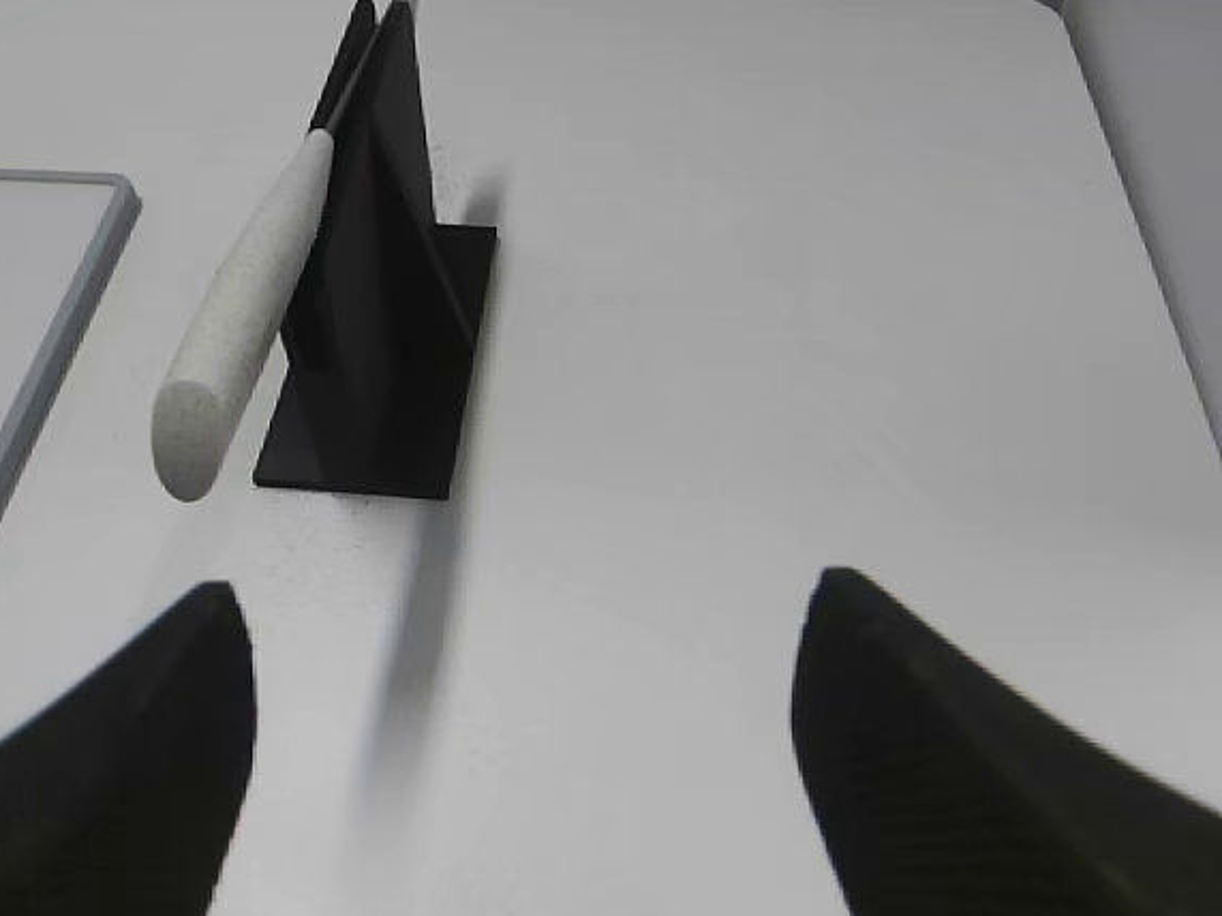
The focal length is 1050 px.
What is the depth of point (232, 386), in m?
0.263
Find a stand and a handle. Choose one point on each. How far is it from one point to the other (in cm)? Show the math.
Stand: at (377, 352), depth ≈ 40.3 cm
Handle: at (249, 311), depth ≈ 27.4 cm
Gap across the image ≈ 1.3 cm
Depth gap = 40.3 − 27.4 = 12.9 cm
Distance = √(gap across the image² + depth gap²) = √(1.3² + 12.9²) = 13.0 cm
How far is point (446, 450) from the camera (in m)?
0.425
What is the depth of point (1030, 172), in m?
0.532
